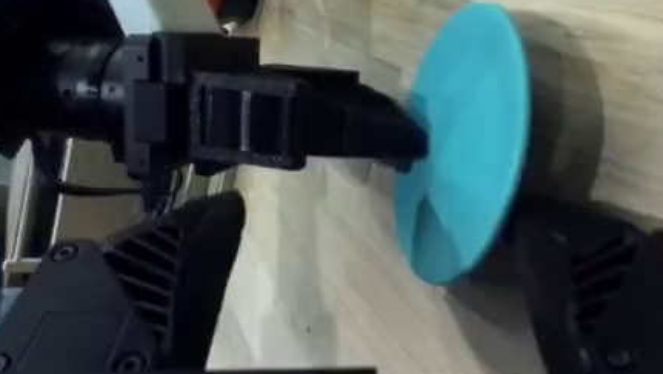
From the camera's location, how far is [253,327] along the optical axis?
1.394 ft

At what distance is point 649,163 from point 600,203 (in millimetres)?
22

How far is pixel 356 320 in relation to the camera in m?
0.310

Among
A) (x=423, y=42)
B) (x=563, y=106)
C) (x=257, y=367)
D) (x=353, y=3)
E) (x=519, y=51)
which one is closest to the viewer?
(x=519, y=51)

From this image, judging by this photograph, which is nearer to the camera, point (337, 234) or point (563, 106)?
point (563, 106)

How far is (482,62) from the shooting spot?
209 millimetres

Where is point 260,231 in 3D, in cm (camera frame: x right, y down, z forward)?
(-5.3, 3.3, 43.2)

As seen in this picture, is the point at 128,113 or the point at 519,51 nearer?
the point at 519,51

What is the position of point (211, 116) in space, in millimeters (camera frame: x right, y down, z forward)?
(-51, -30, 242)

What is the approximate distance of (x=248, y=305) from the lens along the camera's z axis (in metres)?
0.437

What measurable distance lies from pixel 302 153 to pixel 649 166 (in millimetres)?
130

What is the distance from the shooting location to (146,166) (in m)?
0.250

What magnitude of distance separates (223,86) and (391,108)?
8.0 centimetres

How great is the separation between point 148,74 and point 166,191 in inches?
10.80

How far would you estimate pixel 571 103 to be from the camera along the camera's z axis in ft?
0.665

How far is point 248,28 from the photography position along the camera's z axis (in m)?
0.501

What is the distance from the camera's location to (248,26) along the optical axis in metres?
0.501

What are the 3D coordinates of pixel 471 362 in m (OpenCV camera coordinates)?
(0.058, 0.073, 0.234)

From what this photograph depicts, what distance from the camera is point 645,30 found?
18.0 cm

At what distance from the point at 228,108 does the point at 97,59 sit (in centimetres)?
8.8

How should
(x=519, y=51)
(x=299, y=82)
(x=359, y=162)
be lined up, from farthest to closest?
(x=359, y=162) → (x=299, y=82) → (x=519, y=51)

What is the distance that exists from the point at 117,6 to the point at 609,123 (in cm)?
21.6
